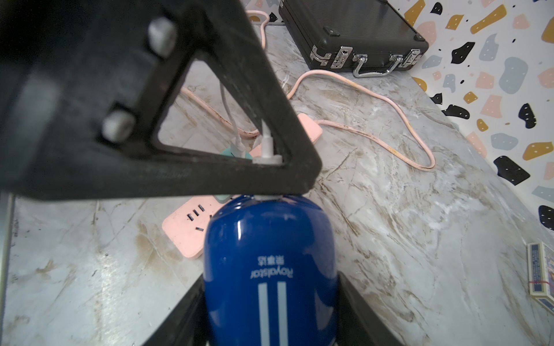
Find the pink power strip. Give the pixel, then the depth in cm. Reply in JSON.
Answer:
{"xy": [186, 231], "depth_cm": 18.0}

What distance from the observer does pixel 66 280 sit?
0.547 ft

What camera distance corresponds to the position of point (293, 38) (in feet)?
1.380

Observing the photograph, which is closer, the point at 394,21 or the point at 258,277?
the point at 258,277

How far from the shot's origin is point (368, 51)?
0.378m

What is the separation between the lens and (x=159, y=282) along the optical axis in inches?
7.14

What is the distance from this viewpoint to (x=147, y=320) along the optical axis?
6.60 inches

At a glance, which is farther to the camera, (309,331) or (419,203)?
(419,203)

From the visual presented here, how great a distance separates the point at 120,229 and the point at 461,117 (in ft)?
2.171

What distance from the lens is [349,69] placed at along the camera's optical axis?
40.3 centimetres

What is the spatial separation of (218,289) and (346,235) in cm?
21.2

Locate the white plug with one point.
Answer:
[267, 146]

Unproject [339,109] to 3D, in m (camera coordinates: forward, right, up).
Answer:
(0.356, 0.123, 0.107)

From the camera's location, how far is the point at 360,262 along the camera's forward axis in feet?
0.774

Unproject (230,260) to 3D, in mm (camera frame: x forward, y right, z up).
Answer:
(72, -15, -31)

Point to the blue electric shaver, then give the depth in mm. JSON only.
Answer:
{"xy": [268, 239], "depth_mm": 71}

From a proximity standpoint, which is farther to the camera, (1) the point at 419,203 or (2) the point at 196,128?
(1) the point at 419,203

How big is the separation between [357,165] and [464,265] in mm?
191

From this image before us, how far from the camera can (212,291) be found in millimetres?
75

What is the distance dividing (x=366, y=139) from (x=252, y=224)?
323 mm
